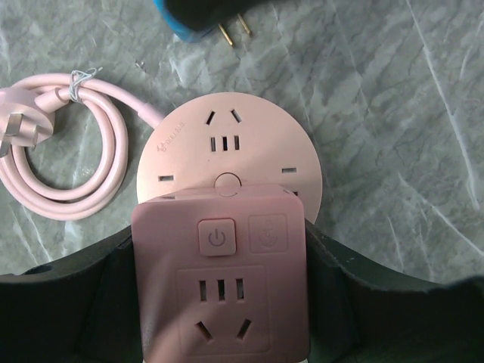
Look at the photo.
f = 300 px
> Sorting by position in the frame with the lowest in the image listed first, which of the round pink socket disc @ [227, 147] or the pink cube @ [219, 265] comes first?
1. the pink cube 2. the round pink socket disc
1
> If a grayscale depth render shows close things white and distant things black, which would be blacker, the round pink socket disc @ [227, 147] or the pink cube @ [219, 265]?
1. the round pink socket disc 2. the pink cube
1
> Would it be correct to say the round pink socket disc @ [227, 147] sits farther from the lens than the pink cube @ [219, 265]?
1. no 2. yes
2
